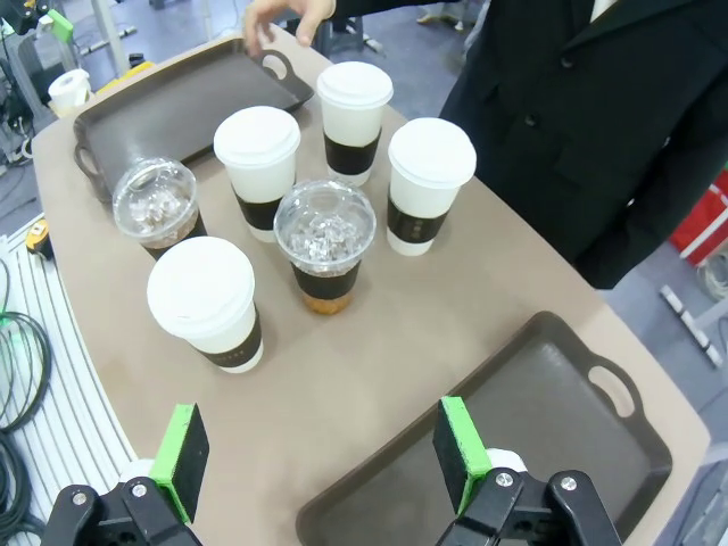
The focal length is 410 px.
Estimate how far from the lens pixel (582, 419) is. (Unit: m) ~0.438 m
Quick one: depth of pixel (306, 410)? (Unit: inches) ~16.9 in
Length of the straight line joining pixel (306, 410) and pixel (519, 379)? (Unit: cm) ~24.9 cm
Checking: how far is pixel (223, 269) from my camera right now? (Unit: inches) ~12.4 in
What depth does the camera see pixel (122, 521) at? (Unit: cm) ~8.0 cm
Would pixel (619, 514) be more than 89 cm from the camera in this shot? No
